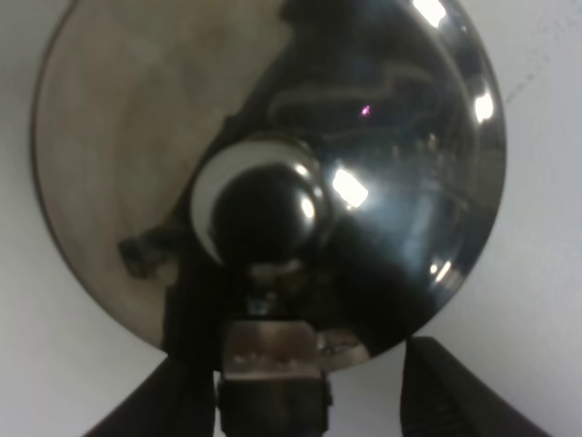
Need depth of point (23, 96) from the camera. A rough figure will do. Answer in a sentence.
The z-distance from the camera to point (23, 96) is 171 mm.
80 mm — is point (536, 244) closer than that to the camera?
No
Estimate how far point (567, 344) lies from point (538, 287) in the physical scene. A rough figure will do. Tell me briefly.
Straight-line distance, point (538, 287) to point (567, 344): 24 mm.
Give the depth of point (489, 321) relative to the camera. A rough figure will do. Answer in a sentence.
Point (489, 321) lies at roughly 185 mm from the camera.
